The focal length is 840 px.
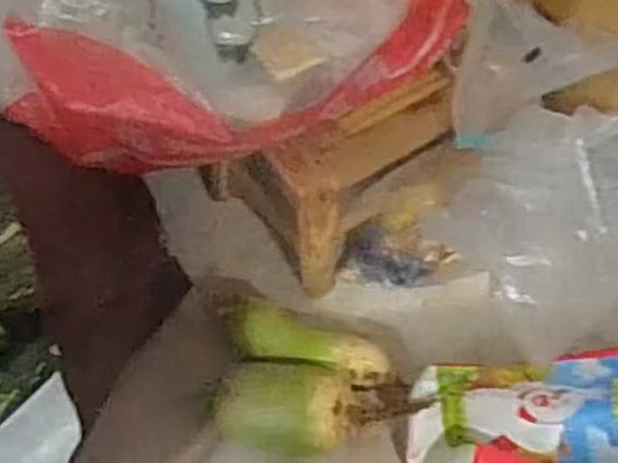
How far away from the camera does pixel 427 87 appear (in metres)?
0.848

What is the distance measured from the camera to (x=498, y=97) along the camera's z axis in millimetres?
846

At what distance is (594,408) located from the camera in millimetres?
828

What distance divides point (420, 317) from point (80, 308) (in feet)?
1.317

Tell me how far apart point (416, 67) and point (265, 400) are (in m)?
0.331

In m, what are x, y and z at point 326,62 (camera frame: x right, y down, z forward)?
(0.014, -0.134, 0.674)

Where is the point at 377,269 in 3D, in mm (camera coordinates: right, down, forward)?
(73, 41, 916)

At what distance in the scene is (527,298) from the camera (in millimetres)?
710

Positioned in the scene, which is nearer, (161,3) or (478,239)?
(161,3)

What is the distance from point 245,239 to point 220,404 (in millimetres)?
235

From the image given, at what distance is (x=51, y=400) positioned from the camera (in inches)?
27.49

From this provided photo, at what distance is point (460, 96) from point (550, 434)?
339 mm

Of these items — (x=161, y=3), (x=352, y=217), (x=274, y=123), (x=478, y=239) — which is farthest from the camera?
(x=352, y=217)

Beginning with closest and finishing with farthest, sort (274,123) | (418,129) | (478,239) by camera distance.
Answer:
(274,123) < (478,239) < (418,129)

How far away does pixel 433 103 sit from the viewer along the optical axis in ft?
2.777

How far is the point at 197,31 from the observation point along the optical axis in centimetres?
60.6

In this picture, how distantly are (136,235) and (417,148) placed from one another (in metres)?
0.290

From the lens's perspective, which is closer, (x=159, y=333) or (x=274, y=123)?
(x=274, y=123)

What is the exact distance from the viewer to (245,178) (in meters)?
0.938

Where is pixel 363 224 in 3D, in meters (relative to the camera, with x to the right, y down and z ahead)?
(0.062, -0.007, 0.950)

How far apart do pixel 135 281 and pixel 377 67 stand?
0.905 feet

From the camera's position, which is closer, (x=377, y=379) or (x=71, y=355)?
(x=71, y=355)

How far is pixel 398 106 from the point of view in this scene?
2.768ft
